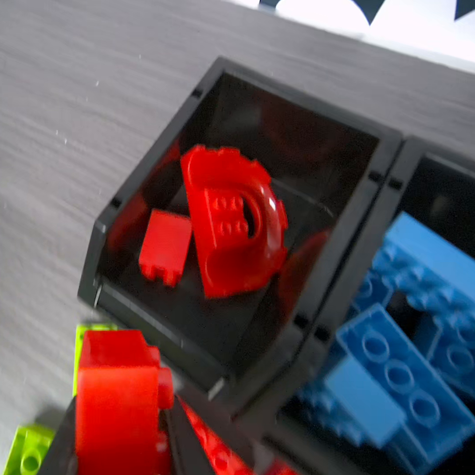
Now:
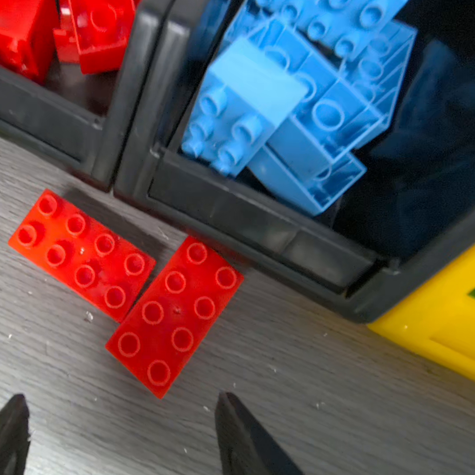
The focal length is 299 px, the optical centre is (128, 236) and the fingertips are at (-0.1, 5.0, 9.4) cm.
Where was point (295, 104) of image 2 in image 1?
[397, 422]
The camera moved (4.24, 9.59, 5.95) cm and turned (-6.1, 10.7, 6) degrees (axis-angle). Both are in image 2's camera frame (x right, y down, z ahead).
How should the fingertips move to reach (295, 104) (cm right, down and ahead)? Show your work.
In image 1: (397, 422)
Lens distortion: small, but non-square pixels can throw off triangulation
Depth ≈ 10.3 cm
Right of the camera ≈ 5.8 cm
Down from the camera ≈ -4.3 cm
Offset = (right, down, depth) − fingertips = (5.8, -4.3, 10.3) − (-0.1, 5.0, 9.4) = (5.9, -9.3, 0.9) cm
Between the fingers? no
